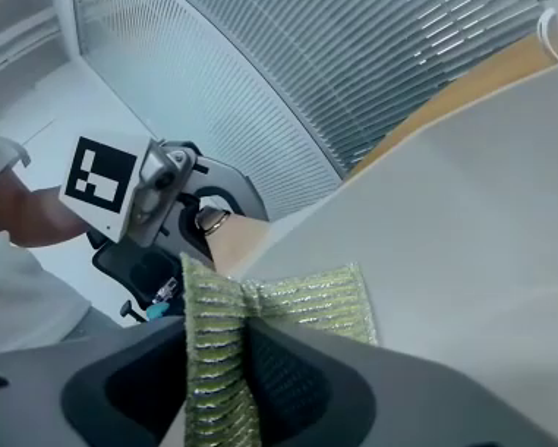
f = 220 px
[request] What distance is there between the green-gold glittery scrubber seen at (229, 348) and the surface at (132, 95)?
[reply] 171.6 centimeters
[request] Find the difference in distance from the camera, the surface at (382, 167) versus the green-gold glittery scrubber seen at (229, 348).
[reply] 2.2 centimeters
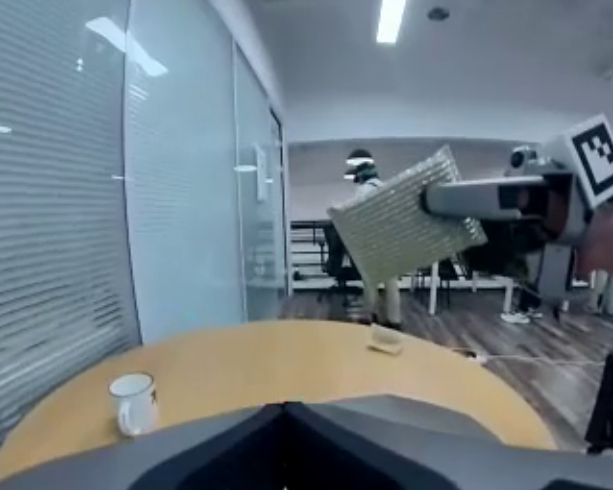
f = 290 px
[request] What distance is there between the mug seen at (131, 402) and the scrubber seen at (410, 214)?
[reply] 47.0 centimeters
[request] Find the difference in distance from the camera, the mug seen at (131, 402) versus the scrubber seen at (410, 214).
[reply] 11.7 centimeters
